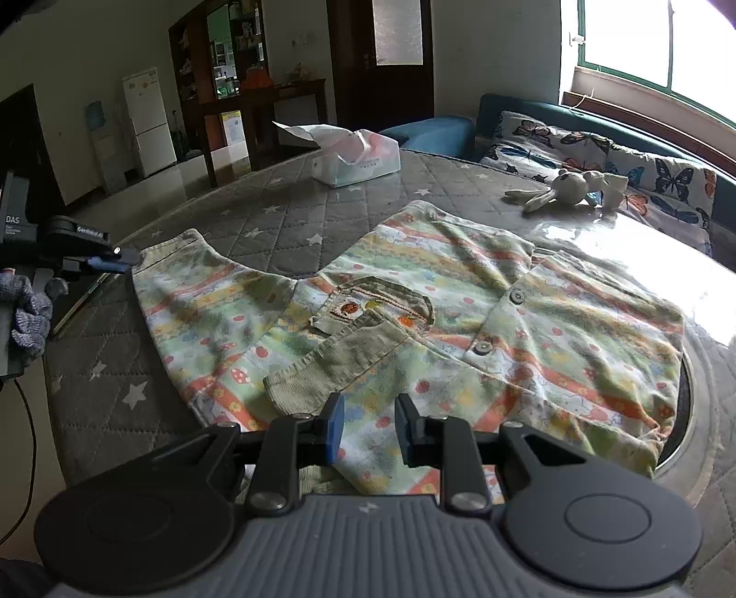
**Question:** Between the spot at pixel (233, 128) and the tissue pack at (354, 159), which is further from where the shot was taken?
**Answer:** the spot at pixel (233, 128)

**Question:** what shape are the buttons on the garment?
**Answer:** they're small and round.

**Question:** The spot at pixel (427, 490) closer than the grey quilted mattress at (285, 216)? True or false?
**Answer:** true

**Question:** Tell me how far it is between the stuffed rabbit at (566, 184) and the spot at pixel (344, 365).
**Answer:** ~41.4 cm

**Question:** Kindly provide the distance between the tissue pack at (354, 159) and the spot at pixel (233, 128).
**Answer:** ~411.9 cm

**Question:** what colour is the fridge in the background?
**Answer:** white

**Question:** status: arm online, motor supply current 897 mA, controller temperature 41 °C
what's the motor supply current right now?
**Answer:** 897 mA

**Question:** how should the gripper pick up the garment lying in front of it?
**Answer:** pinch a fold or edge of the fabric gently and lift slowly so it doesn't snag or stretch.

